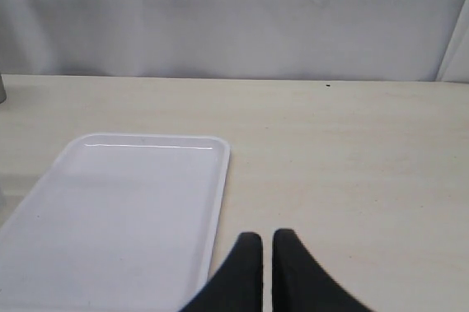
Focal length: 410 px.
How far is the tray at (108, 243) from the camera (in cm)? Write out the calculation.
Real span ≈ 19.4 cm
Edge pixels: (5, 223), (215, 232)
Span in pixels = √((215 - 5)² + (232 - 223)²) = 210 px
Distance = focal length · real span / span in pixels = 410 · 19.4 / 210 = 37.9 cm
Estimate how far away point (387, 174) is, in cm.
44.7
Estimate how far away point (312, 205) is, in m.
0.401
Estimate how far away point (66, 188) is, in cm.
42.4
